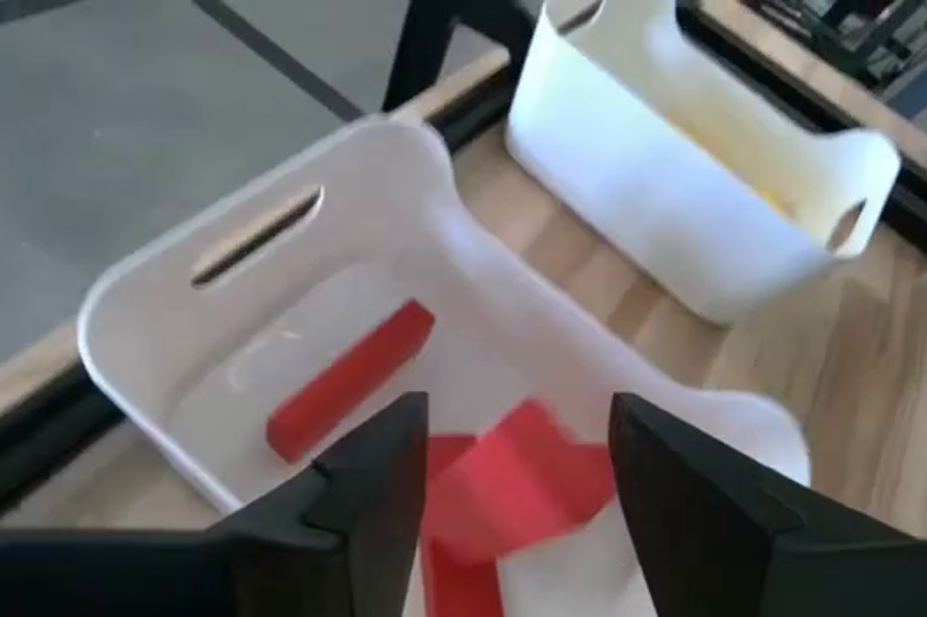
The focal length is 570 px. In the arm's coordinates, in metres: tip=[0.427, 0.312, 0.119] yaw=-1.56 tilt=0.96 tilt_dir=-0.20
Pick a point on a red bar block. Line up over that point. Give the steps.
Red bar block: at (305, 416)
Where the gripper would land: (407, 554)
Error right in the image: about -0.044 m
Error up in the image: about 0.040 m
Image right, in the arm's axes = (cos(yaw), sin(yaw)) = (cos(-1.56), sin(-1.56)) = (0.011, -1.000)
Image up, in the arm's axes = (-sin(yaw), cos(yaw)) = (1.000, 0.011)
Move = error right * image right + error up * image up = -0.044 * (0.011, -1.000) + 0.040 * (1.000, 0.011) = (0.040, 0.044) m
Goal = tip + move = (0.427, 0.312) + (0.040, 0.044) = (0.467, 0.356) m
Distance to move = sqrt(0.040^2 + 0.044^2) = 0.059 m
Lined up before the move (within 0.02 m)? 0.059 >= 0.02, so no
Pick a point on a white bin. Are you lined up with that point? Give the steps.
White bin: at (716, 191)
Where the gripper would land: (407, 554)
Error right in the image: about 0.125 m
Error up in the image: about 0.155 m
Image right, in the arm's axes = (cos(yaw), sin(yaw)) = (cos(-1.56), sin(-1.56)) = (0.011, -1.000)
Image up, in the arm's axes = (-sin(yaw), cos(yaw)) = (1.000, 0.011)
Move = error right * image right + error up * image up = 0.125 * (0.011, -1.000) + 0.155 * (1.000, 0.011) = (0.156, -0.123) m
Goal = tip + move = (0.427, 0.312) + (0.156, -0.123) = (0.583, 0.189) m
Distance to move = sqrt(0.156^2 + (-0.123)^2) = 0.199 m
Lined up (within 0.02 m)? 0.199 >= 0.02, so no
